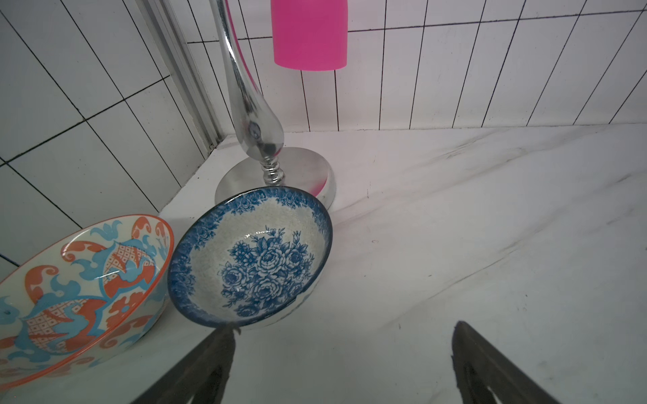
the blue bowl seen at column 250, row 258 depth (from camera): 0.208 m.
camera proximity the point at column 402, row 248 vs the point at column 337, row 391: The point at column 337, row 391.
the point at column 356, row 245 z distance from camera: 0.225 m.
farther of the point at column 243, row 250 and the point at column 217, row 139: The point at column 217, row 139.
true distance the blue bowl seen at column 250, row 258 to the point at column 217, row 139: 0.331 m.
